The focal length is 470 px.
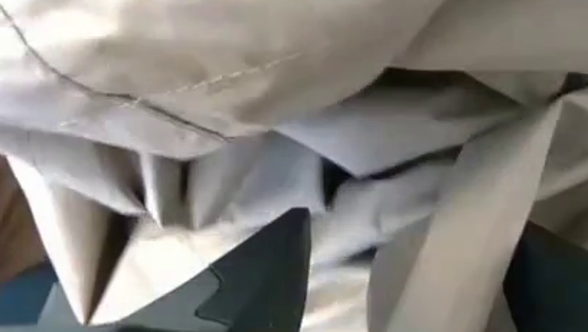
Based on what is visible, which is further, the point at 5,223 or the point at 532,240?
the point at 5,223

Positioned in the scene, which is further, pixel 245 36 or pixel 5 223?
pixel 5 223

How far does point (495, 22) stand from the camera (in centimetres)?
7.3

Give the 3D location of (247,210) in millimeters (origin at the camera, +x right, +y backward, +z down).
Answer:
(-11, -117, 11)

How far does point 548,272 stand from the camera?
7.7cm

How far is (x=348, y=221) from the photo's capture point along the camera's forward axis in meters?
0.105

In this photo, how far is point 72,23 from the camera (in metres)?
0.076

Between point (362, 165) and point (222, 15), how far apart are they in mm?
43

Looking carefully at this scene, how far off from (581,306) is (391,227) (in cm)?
4.0

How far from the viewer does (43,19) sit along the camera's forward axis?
7.8 cm

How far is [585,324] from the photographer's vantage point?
0.066 meters

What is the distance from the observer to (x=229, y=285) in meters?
0.071

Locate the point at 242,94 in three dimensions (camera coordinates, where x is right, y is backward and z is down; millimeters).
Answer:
(-8, -75, -11)

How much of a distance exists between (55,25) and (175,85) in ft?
0.067

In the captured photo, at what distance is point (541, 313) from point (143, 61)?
8.0cm

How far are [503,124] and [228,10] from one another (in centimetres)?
5.6

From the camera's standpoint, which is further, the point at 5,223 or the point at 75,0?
the point at 5,223

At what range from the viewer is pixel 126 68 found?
75 mm

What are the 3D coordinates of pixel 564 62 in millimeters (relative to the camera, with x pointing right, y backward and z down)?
(48, -76, -18)

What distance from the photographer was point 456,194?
0.089 metres

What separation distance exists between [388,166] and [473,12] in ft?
0.118
